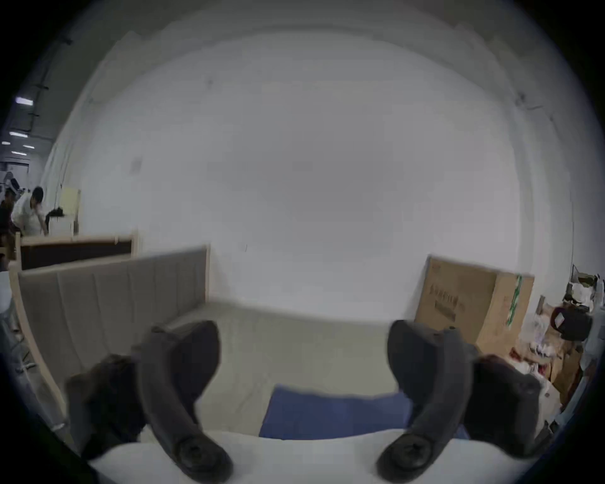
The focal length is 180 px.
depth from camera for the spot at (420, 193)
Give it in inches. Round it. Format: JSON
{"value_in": 41}

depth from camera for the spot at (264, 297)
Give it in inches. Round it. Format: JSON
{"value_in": 45}

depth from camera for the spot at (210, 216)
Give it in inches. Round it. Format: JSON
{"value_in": 45}

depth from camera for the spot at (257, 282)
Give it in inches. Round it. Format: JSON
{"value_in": 45}

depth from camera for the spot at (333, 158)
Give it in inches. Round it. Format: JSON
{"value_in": 42}

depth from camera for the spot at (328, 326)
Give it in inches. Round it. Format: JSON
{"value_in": 40}

